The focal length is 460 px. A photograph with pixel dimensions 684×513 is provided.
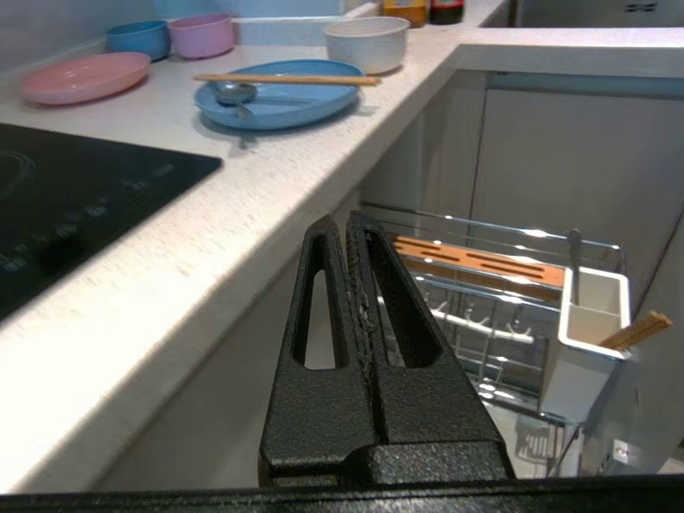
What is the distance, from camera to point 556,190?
2.662 feet

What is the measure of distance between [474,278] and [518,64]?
324mm

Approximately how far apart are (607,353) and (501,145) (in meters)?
0.376

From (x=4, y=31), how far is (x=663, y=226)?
3.534ft

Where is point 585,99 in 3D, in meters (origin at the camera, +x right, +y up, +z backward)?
(0.354, 0.230, -0.708)

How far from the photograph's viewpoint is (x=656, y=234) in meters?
0.788

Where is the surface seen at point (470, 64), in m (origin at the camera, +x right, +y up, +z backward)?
(0.194, 0.294, -0.728)

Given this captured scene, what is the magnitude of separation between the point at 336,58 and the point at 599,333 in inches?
19.53

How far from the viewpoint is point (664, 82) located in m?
0.658

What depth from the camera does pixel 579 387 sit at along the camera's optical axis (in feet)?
2.112

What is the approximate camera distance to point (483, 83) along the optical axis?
748mm

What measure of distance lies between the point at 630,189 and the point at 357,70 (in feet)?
1.632

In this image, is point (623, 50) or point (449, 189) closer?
point (623, 50)

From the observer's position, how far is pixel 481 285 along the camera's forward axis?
0.742m

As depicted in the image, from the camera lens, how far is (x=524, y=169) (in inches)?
31.90

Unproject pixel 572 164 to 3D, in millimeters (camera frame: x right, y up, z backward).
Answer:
(367, 147, -774)

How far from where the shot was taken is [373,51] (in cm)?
56.8

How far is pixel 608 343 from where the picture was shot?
58.9 cm

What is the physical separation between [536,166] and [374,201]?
0.280 metres
